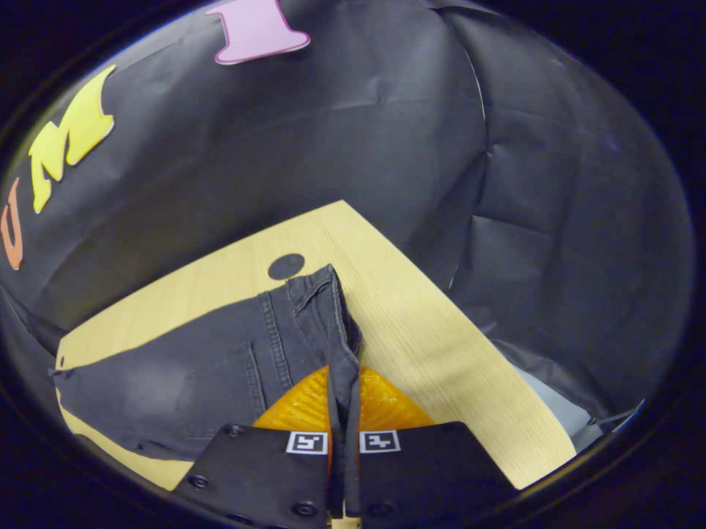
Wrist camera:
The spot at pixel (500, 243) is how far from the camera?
24.4 inches

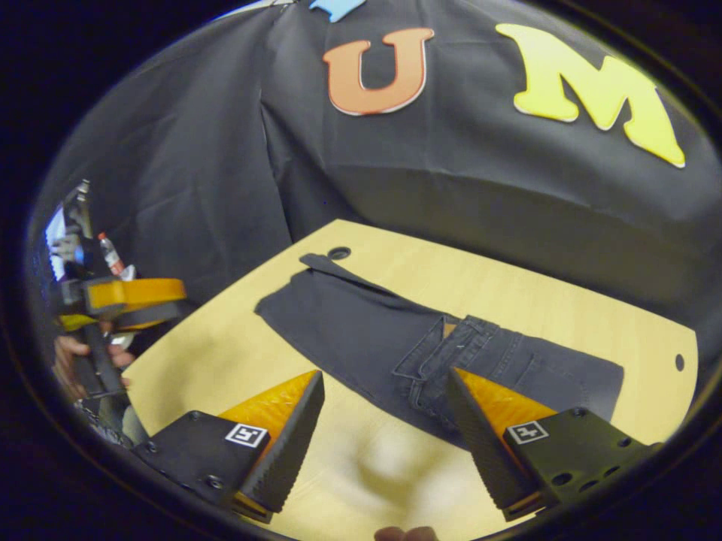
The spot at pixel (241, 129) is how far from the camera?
20.9 inches

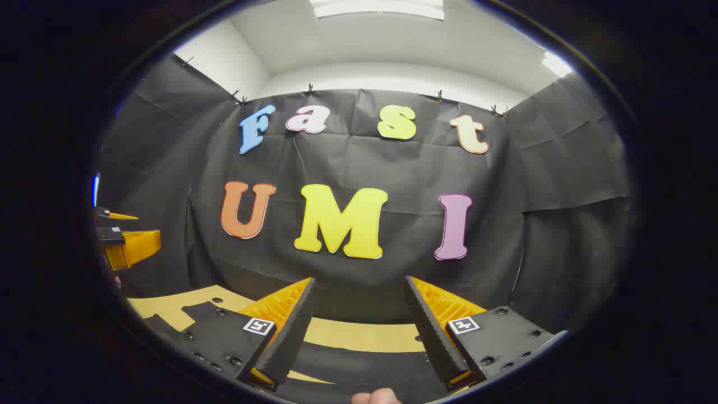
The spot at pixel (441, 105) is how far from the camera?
36.1 inches

